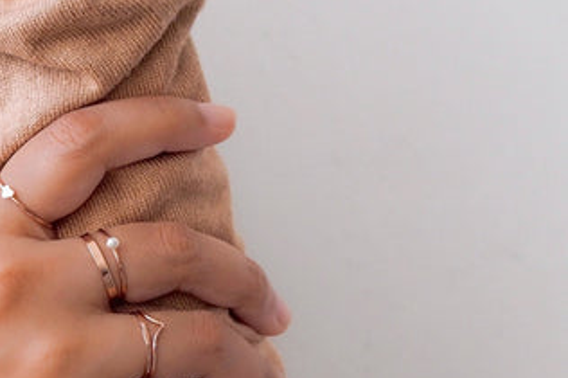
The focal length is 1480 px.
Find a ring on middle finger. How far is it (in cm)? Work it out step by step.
Position in the image: (103, 267)
Edge pixels: (87, 233), (117, 297)
Span in the image = √((117 - 87)² + (297 - 233)²) = 71 px
True span ≈ 2.0 cm
Distance from the camera = focal length × true span / span in the image = 1480 × 2.0 / 71 = 41.7 cm
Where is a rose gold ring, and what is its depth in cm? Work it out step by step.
Position in the image: (117, 261)
Edge pixels: (108, 231), (124, 296)
Span in the image = √((124 - 108)² + (296 - 231)²) = 67 px
True span ≈ 1.8 cm
Distance from the camera = focal length × true span / span in the image = 1480 × 1.8 / 67 = 39.8 cm
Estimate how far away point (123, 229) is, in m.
0.410
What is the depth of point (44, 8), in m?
0.401
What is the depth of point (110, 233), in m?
0.410
